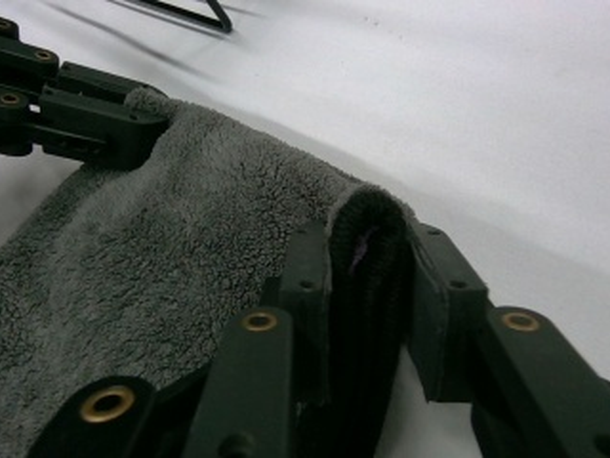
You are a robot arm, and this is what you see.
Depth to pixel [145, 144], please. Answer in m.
0.153

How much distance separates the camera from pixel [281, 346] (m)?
0.061

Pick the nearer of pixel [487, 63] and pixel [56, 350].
pixel [56, 350]

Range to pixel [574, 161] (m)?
0.108

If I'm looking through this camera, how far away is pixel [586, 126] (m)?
0.111

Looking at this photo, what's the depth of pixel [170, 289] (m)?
0.103

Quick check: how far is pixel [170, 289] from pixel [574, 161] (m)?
0.111

